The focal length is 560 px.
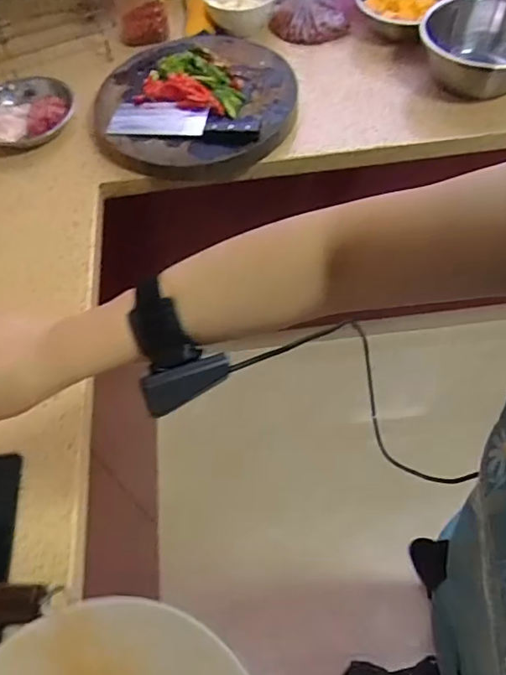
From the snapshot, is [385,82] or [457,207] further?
[385,82]

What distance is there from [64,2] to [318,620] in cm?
154.7

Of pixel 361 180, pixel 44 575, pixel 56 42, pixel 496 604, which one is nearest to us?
pixel 496 604

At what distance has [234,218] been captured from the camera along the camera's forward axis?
3.706 feet

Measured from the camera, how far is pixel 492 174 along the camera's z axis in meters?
0.339

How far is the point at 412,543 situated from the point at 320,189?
888mm

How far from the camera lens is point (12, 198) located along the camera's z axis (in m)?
0.995

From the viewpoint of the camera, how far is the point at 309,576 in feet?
4.419

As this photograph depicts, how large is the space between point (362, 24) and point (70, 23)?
66.4 cm

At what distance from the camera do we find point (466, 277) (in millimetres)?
378

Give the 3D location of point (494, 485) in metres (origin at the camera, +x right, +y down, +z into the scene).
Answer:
(0.142, 0.087, 0.335)

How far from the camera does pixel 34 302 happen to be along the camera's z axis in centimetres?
86.5

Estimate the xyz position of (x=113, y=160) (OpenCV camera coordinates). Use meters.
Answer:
(-0.255, -0.324, 1.010)

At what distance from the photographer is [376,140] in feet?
3.300

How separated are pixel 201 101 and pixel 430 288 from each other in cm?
76.5

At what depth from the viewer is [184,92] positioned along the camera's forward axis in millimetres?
1013

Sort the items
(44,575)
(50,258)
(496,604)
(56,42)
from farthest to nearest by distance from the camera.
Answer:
1. (56,42)
2. (50,258)
3. (44,575)
4. (496,604)

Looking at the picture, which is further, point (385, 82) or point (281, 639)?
point (281, 639)

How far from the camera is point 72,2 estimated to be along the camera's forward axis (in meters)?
1.269

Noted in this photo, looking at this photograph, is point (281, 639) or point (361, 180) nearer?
point (361, 180)

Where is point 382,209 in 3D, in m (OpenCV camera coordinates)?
(0.090, -0.090, 0.391)

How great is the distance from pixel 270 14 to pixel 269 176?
44.0 centimetres

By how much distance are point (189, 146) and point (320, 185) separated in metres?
0.273
